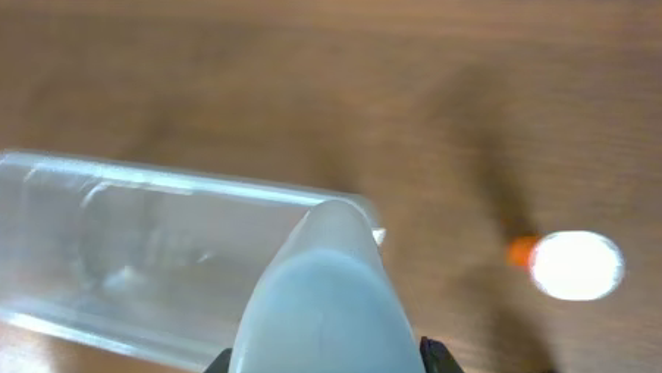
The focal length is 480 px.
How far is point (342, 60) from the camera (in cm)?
41.7
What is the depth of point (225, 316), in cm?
43.0
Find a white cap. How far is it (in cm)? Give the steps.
Position in the image: (579, 266)
Opposite edges: (577, 231), (577, 300)
Size in pixels = 300 - 231 = 69 px
Actual size ≈ 3.4 cm
Depth = focal length * actual size / size in pixels = 480 * 3.4 / 69 = 23.7 cm
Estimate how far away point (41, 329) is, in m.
0.48
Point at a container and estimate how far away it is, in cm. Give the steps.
Position in the image: (125, 250)
Opposite edges: (160, 361), (188, 172)
Size in pixels = sqrt((188 - 160)^2 + (361 - 172)^2) = 191 px
Actual size ≈ 17.9 cm
Depth = focal length * actual size / size in pixels = 480 * 17.9 / 191 = 45.0 cm
